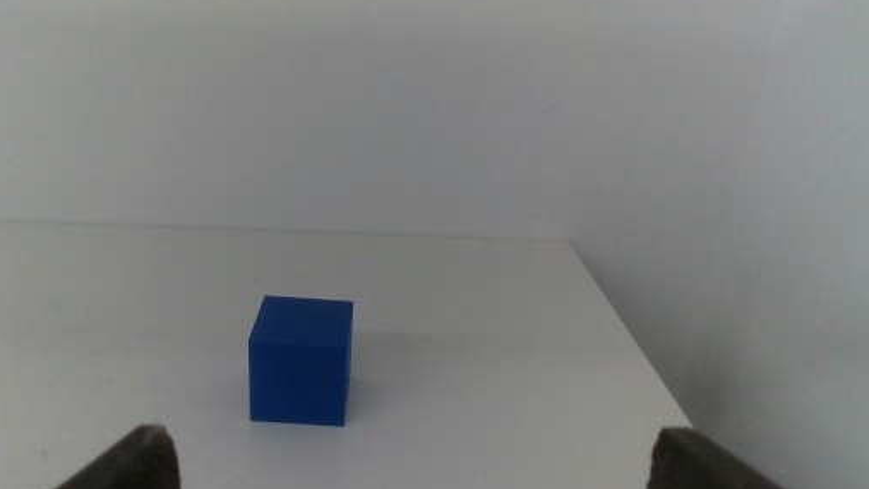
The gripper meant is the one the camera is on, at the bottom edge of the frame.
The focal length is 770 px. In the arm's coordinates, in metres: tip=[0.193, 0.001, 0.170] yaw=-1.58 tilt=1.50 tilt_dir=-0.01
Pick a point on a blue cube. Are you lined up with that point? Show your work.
Blue cube: at (299, 342)
Where the gripper would land if it went straight down: below the picture
Gap right in the picture ≈ -0.038 m
Gap up in the picture ≈ 0.248 m
Picture right, in the arm's axes = (cos(yaw), sin(yaw)) = (cos(-1.58), sin(-1.58)) = (-0.009, -1.000)
Picture up, in the arm's axes = (-sin(yaw), cos(yaw)) = (1.000, -0.009)
Move = gap right · picture right + gap up · picture up = -0.038 · (-0.009, -1.000) + 0.248 · (1.000, -0.009) = (0.248, 0.036) m
Target = tip + move = (0.193, 0.001) + (0.248, 0.036) = (0.441, 0.037) m
Distance to move = √(0.248² + 0.036²) = 0.251 m
Lined up (within 0.02 m)? 0.251 ≥ 0.02, so no
